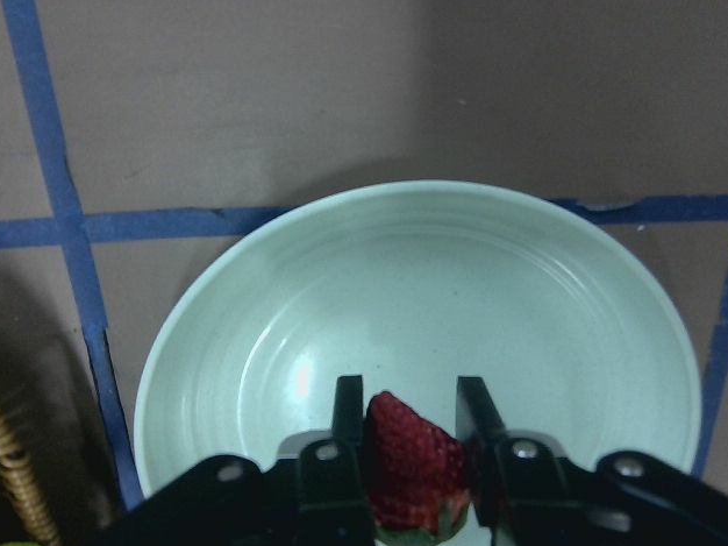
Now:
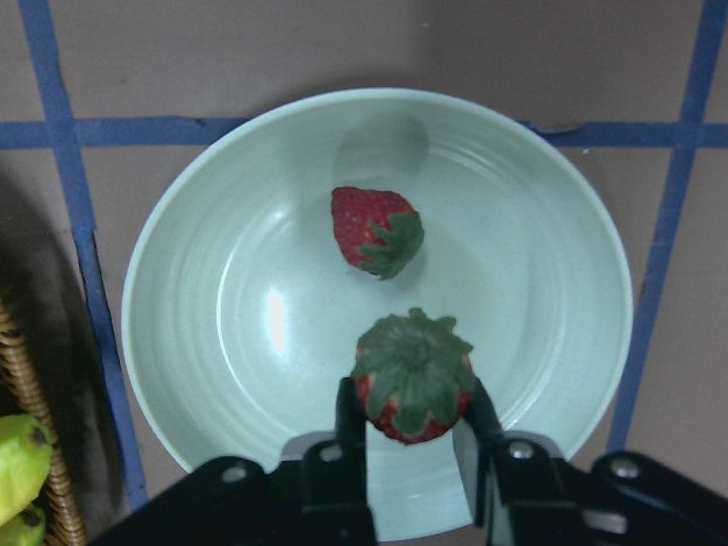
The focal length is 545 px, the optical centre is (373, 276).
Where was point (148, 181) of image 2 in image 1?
[162, 275]
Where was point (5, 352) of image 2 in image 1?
[8, 475]
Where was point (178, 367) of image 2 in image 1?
hidden
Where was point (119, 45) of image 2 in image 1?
[130, 137]
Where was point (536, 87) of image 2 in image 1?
[583, 162]
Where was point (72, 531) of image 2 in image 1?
out of view
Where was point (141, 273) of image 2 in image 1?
[155, 379]
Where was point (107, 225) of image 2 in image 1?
[119, 322]
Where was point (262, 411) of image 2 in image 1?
hidden
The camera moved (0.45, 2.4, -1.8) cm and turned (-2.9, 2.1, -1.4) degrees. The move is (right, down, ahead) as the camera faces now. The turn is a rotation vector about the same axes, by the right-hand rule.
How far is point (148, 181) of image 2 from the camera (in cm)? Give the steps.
In image 1: (162, 275)
Lens distortion: small
With the camera's turn undone = (162, 275) rotated by (2.9, -2.1, 1.4) degrees = (139, 242)
Disparity in y = 242 - 181 = 61 px
Pixels from centre = 242 - 276 = -34 px
Depth = (focal length * move down - pixels from centre * move ahead) / disparity = (545 * 2.4 - (-34) * (-1.8)) / 61 = (1308 - 61.2) / 61 = 1246.8 / 61 = 20.4 cm
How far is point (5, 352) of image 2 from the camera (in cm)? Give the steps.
In image 1: (8, 475)
Lens distortion: small
With the camera's turn undone = (8, 475) rotated by (2.9, -2.1, 1.4) degrees = (-20, 440)
Disparity in y = 440 - 352 = 88 px
Pixels from centre = 440 - 276 = 164 px
Depth = (focal length * move down - pixels from centre * move ahead) / disparity = (545 * 2.4 - 164 * (-1.8)) / 88 = (1308 - (-295.2)) / 88 = 1603.2 / 88 = 18.2 cm
